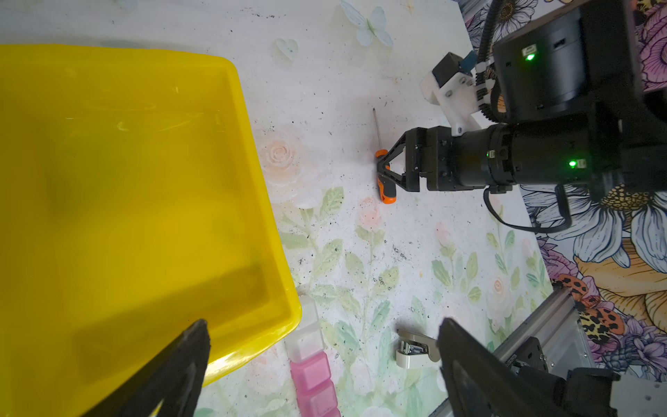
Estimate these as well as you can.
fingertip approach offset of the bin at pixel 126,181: 15.2 centimeters
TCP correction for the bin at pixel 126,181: left 19.1 centimeters, then up 0.3 centimeters
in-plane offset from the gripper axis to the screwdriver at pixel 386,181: right 9.2 centimeters, then down 4.2 centimeters
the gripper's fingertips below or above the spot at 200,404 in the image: above
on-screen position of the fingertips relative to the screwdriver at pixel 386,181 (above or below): below
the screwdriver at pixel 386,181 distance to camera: 34.6 centimeters
